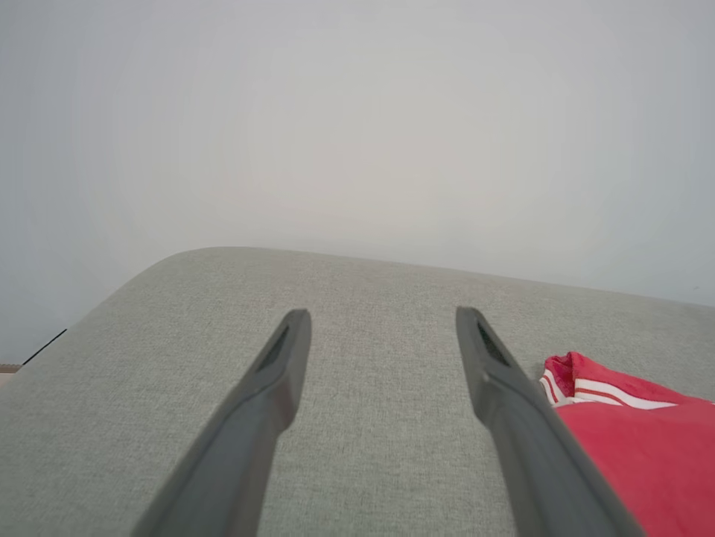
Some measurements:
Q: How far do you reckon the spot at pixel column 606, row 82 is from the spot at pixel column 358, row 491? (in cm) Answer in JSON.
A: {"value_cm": 58.5}
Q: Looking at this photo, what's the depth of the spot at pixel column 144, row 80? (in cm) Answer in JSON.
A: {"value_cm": 52.2}
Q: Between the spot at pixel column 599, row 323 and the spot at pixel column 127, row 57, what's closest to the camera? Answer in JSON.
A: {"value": "spot at pixel column 599, row 323"}
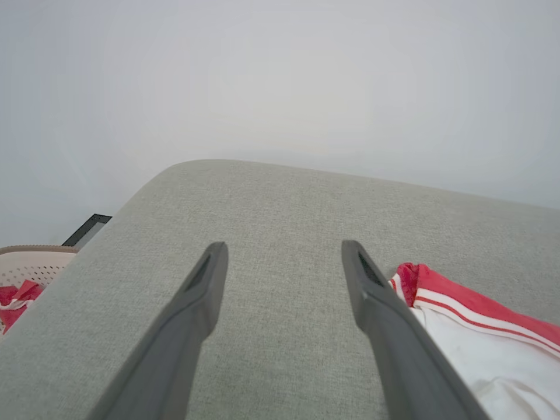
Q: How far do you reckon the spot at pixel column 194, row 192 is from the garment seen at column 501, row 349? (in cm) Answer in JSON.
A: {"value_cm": 35.4}
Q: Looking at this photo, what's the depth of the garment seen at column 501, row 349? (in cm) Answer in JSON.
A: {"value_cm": 21.3}
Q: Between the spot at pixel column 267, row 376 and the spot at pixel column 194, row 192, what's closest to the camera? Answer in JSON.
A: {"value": "spot at pixel column 267, row 376"}
